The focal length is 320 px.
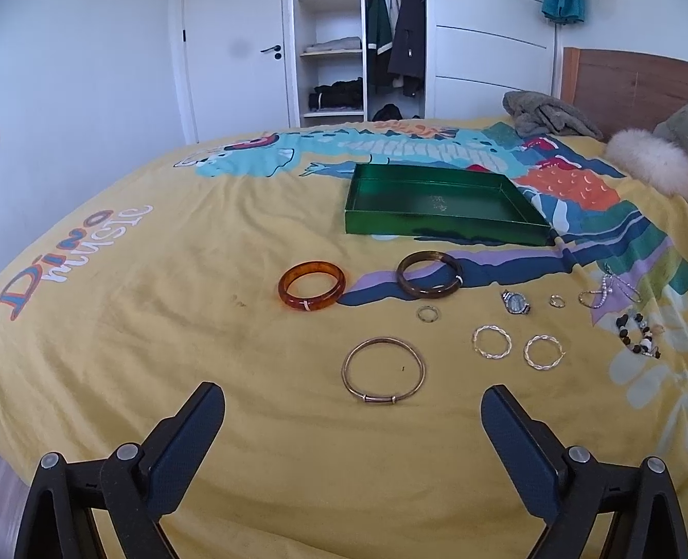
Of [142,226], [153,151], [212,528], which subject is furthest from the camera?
[153,151]

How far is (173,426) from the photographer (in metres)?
0.07

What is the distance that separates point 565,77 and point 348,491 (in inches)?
70.24

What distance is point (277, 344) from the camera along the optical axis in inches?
11.38

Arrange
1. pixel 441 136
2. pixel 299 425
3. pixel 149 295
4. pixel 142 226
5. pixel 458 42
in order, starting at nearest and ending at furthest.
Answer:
1. pixel 299 425
2. pixel 149 295
3. pixel 142 226
4. pixel 441 136
5. pixel 458 42

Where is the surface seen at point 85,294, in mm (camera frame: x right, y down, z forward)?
(-367, 16, 339)

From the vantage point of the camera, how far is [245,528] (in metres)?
0.15

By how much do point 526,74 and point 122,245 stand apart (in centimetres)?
191.5

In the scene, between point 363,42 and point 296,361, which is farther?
point 363,42

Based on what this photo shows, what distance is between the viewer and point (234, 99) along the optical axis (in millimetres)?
2065

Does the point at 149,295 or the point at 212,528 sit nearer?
the point at 212,528

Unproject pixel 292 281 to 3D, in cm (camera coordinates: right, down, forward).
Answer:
(-6.0, 0.2, 36.5)

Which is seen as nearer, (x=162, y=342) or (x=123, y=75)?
(x=162, y=342)

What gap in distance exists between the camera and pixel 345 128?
1.04 m

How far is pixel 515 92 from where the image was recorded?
0.92 metres

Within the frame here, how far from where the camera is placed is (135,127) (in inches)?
65.72

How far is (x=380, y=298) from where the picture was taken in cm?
33.5

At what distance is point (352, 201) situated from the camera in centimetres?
49.0

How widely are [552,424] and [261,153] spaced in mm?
889

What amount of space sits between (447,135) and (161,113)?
215.5 cm

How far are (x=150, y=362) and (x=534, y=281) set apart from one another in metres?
0.44

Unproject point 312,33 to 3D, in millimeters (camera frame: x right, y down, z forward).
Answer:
(-222, -1626, 1619)

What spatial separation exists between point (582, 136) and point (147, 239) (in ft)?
3.90
